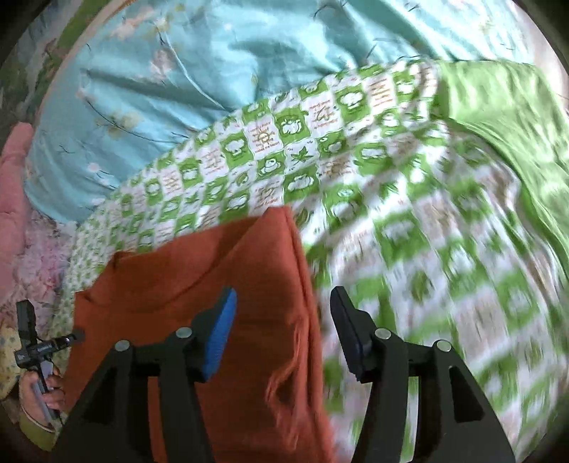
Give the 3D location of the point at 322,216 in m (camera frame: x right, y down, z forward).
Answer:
(0.036, -0.016, 0.192)

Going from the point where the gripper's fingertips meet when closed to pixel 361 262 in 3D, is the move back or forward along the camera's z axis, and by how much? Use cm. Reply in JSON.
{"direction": "forward", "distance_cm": 2.9}

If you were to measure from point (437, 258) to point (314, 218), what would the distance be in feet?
0.37

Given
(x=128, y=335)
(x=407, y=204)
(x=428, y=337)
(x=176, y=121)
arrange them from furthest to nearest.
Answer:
(x=176, y=121)
(x=128, y=335)
(x=407, y=204)
(x=428, y=337)

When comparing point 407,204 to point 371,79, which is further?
point 371,79

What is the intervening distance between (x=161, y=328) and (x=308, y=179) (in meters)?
0.22

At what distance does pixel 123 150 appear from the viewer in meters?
0.31

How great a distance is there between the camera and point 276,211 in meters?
0.18

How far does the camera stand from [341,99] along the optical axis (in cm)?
22.4

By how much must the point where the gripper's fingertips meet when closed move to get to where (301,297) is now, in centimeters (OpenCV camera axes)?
(1.2, 0.9, 2.1)

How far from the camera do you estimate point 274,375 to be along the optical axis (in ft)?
0.38

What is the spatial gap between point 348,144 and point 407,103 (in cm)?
10.8

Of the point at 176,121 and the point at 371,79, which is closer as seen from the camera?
the point at 371,79

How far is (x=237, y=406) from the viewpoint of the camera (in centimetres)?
10.7

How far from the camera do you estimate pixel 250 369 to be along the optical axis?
12.5 cm

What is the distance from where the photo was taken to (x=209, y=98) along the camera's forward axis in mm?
255

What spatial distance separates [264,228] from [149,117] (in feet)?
0.97

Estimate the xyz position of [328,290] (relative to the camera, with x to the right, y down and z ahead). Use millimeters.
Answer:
(35, 42, 158)

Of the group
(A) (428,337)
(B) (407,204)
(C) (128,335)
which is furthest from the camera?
(C) (128,335)

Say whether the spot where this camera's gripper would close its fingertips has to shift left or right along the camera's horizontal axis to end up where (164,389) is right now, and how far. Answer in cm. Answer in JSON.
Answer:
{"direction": "left", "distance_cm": 3.6}

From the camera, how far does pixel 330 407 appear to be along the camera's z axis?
4.21 inches

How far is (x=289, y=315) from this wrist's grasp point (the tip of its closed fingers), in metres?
0.03

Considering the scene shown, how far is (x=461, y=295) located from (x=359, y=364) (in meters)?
0.10

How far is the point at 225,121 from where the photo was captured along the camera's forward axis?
0.27 metres

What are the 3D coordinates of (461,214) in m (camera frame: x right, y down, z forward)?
(0.151, -0.016, 0.138)

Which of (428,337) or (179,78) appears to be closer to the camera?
(428,337)

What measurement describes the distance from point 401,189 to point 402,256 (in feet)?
0.21
